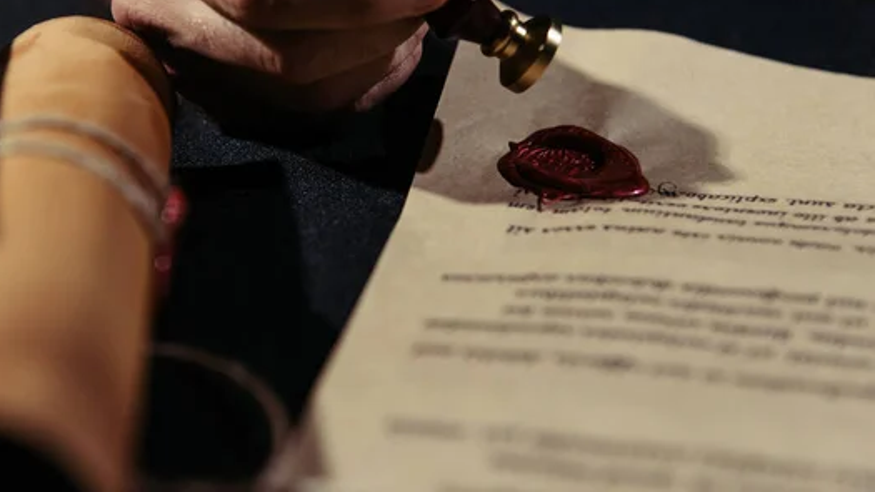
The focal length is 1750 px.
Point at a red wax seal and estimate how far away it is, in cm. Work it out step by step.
Pixel: (572, 165)
Edges: (500, 159), (645, 179)
Apparent span = sqrt((645 - 500)**2 + (179 - 159)**2) = 146 px
Real span ~ 3.8 cm
Depth = focal length * real span / apparent span = 1750 * 3.8 / 146 = 45.5 cm
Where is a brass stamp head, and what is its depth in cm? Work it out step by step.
Pixel: (524, 49)
Edges: (502, 84), (545, 17)
Apparent span = sqrt((545 - 502)**2 + (84 - 17)**2) = 80 px
Real span ~ 2.0 cm
Depth = focal length * real span / apparent span = 1750 * 2.0 / 80 = 43.8 cm
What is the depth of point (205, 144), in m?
0.481
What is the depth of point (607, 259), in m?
0.410
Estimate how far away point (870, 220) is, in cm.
43.1
